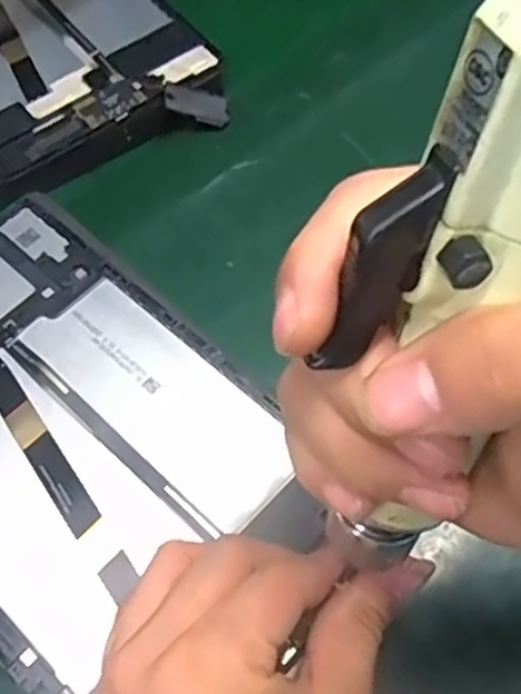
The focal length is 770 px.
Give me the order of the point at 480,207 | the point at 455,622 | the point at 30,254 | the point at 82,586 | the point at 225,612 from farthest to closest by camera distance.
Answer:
1. the point at 30,254
2. the point at 455,622
3. the point at 82,586
4. the point at 225,612
5. the point at 480,207

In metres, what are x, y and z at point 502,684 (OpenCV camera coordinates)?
(0.096, 0.135, 0.308)

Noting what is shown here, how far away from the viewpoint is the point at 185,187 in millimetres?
422

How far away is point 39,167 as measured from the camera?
40.7cm

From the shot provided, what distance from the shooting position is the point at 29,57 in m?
0.445

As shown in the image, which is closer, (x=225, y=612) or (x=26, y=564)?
(x=225, y=612)

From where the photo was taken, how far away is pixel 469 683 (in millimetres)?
308

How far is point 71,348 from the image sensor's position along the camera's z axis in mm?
340

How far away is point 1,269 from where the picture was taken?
36.1cm

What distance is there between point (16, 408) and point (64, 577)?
3.09 inches

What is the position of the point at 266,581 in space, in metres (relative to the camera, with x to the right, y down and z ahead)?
(0.002, 0.072, 0.233)

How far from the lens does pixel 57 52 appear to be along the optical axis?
1.479 ft

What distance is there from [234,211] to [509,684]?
0.259 meters

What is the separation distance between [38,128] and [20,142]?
1.3 centimetres

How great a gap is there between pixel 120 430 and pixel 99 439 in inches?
0.40

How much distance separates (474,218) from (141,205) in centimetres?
29.3

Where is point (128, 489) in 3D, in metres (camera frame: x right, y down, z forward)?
(-0.055, 0.059, 0.312)

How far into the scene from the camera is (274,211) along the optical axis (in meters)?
0.412

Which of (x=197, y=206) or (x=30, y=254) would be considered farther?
(x=197, y=206)

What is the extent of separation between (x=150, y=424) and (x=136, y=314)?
58 mm

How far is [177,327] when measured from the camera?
35.1cm

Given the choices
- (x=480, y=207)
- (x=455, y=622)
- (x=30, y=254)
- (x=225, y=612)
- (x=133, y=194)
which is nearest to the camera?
(x=480, y=207)

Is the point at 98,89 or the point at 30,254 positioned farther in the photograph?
the point at 98,89
